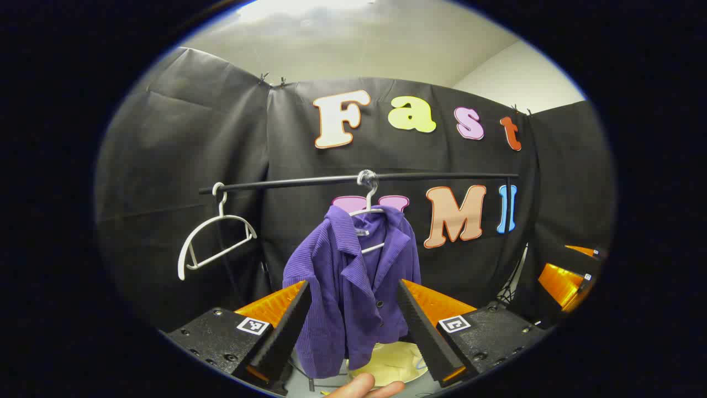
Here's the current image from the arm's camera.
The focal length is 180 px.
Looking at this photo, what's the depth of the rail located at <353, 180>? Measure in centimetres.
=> Approximately 36.0 centimetres.
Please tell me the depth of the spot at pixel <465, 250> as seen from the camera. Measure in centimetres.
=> Approximately 67.1 centimetres.
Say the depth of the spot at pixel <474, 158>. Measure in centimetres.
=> Approximately 68.2 centimetres.
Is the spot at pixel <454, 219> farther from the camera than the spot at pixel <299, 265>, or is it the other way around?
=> The spot at pixel <454, 219>.
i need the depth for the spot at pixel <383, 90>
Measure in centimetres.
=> Approximately 71.8 centimetres.
